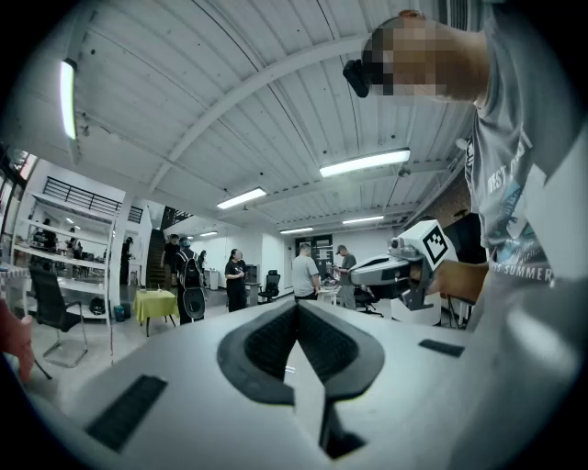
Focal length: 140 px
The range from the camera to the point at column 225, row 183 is 2.3 meters.
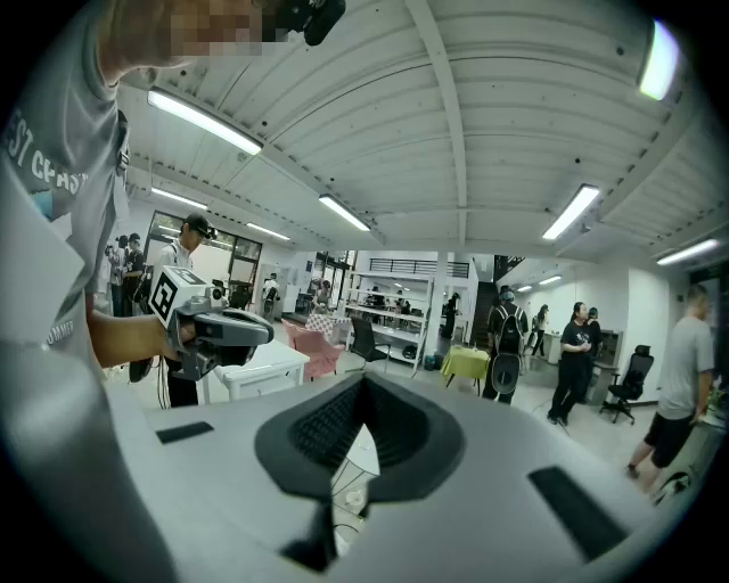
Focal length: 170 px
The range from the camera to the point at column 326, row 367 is 1.8 meters.
